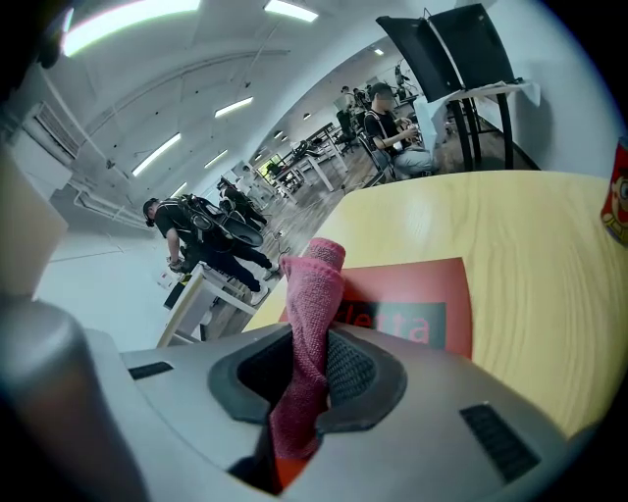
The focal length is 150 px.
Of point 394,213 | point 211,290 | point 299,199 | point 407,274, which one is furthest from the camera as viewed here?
point 299,199

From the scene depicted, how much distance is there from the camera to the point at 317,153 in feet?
6.527

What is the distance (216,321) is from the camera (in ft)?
6.134

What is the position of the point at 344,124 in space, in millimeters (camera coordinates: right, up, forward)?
(766, 2901, 2908)

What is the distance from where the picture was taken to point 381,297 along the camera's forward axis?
0.339 ft

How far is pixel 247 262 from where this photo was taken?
2.685 meters

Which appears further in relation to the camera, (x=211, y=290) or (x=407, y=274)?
(x=211, y=290)

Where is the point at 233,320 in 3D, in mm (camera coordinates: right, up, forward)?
(-1020, -959, 1645)

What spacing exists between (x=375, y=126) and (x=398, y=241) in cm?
147.9

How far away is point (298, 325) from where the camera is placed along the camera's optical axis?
0.245 feet

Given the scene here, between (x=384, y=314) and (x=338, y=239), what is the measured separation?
173 millimetres

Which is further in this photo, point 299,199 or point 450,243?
point 299,199

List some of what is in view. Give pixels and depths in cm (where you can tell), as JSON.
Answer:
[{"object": "can", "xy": [618, 197]}, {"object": "cloth", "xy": [312, 294], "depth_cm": 7.8}]

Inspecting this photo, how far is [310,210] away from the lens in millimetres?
2402

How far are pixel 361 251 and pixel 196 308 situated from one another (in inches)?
81.34

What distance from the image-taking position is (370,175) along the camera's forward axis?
6.353 feet

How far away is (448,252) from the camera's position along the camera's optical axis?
11.9 centimetres

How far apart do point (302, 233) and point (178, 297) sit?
1.594m
